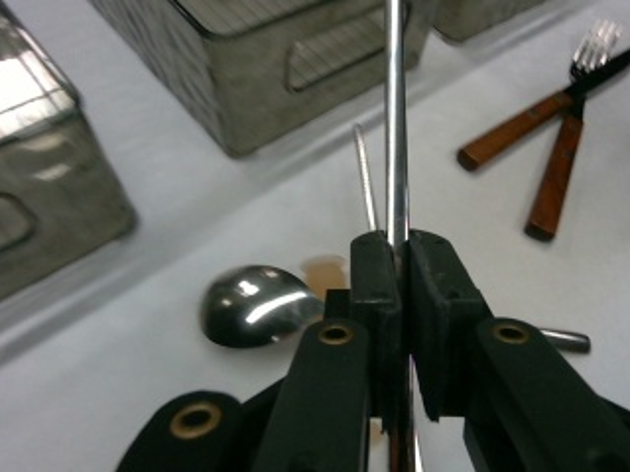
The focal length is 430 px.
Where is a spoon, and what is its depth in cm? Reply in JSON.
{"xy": [258, 305], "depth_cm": 17.8}
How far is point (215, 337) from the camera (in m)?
0.176
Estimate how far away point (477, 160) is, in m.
0.243
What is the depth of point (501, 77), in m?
0.297
